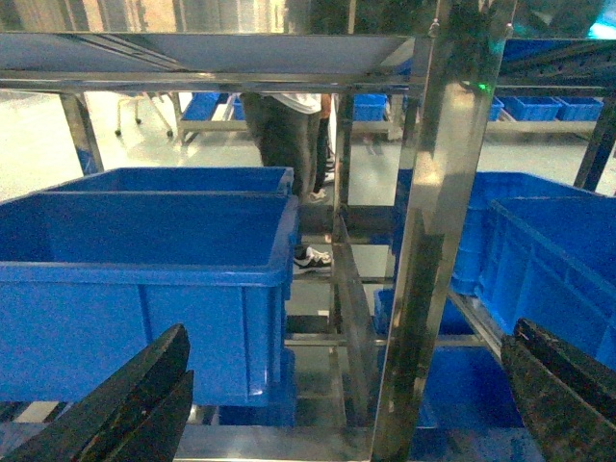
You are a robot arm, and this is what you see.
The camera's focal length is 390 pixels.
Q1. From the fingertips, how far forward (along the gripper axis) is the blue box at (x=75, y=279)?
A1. around 21.7 cm

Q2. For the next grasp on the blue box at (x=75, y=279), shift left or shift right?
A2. left

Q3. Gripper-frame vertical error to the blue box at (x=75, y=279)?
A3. 14.4 cm down

